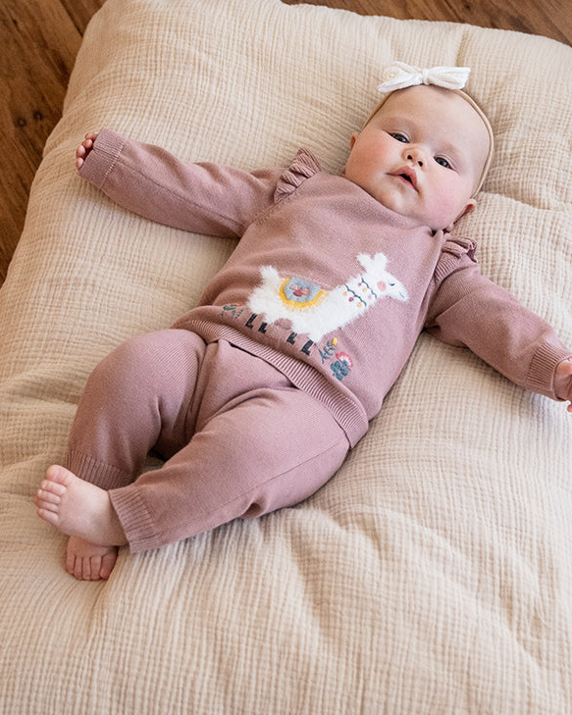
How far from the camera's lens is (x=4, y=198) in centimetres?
162

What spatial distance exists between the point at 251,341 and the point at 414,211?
0.85 feet

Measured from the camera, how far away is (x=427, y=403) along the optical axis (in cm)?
122

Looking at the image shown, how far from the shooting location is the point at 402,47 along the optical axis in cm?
150

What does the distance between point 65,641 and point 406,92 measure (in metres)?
0.75

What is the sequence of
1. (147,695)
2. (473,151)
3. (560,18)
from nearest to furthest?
(147,695), (473,151), (560,18)

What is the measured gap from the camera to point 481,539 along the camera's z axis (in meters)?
1.11

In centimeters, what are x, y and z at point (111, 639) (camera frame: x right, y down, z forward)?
(-16, 26, 106)

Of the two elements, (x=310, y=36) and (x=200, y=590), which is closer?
(x=200, y=590)

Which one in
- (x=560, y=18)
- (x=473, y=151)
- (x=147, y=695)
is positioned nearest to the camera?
(x=147, y=695)

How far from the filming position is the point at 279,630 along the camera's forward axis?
41.8 inches

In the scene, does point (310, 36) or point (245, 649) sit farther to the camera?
point (310, 36)

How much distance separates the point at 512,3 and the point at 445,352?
78cm

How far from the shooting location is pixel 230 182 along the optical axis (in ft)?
4.42

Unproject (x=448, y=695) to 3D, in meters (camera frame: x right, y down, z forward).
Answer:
(0.15, 0.31, 1.03)

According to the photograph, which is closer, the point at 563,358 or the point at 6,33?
the point at 563,358

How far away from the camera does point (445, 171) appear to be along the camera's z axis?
130 cm

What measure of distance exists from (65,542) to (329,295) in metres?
0.38

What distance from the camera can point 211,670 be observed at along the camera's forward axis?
1.05 m

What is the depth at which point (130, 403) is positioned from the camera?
3.72 ft

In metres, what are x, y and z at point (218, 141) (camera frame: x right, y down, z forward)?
(-0.09, -0.28, 1.43)

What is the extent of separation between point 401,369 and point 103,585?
0.40 meters

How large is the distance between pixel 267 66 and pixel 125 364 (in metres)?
0.54
